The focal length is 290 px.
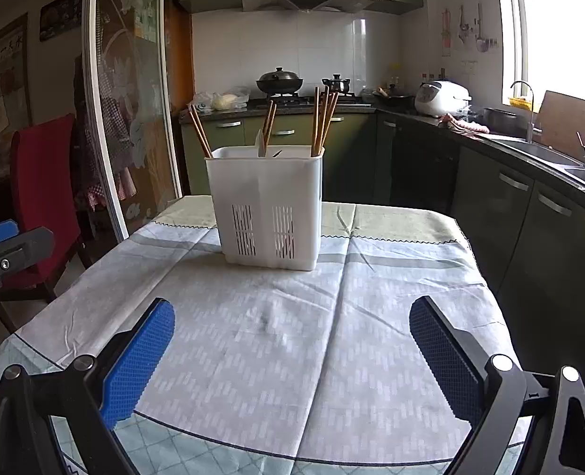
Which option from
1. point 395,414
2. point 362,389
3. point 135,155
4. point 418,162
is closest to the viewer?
point 395,414

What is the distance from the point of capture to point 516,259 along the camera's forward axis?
28.91 inches

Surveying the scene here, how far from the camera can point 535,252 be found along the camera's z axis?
0.644 metres

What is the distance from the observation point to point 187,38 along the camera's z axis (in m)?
1.721

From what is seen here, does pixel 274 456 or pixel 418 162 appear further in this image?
pixel 418 162

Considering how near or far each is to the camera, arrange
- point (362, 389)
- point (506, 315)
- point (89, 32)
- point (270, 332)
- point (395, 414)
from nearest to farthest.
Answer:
point (395, 414) → point (362, 389) → point (270, 332) → point (89, 32) → point (506, 315)

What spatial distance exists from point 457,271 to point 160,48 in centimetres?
168.8

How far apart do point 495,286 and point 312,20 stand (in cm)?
218.9

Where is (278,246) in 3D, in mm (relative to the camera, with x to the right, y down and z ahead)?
(-18, 12, 381)

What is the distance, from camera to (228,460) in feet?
0.579

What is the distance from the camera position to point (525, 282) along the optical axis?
692mm

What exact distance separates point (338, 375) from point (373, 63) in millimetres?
2446

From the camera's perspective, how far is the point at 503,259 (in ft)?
2.637

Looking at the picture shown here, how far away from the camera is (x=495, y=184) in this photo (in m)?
0.802

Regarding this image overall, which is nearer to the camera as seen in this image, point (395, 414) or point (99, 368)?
point (99, 368)

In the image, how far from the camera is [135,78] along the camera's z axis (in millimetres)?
994

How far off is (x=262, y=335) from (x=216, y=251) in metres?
0.191

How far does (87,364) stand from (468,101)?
1929mm

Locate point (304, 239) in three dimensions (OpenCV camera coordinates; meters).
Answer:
(0.015, 0.002, 0.367)

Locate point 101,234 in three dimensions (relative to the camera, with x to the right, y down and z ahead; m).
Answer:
(-1.485, -0.002, 1.915)

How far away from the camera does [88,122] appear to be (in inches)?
27.52

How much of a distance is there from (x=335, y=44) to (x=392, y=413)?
242.3cm

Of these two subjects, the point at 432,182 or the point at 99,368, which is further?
the point at 432,182
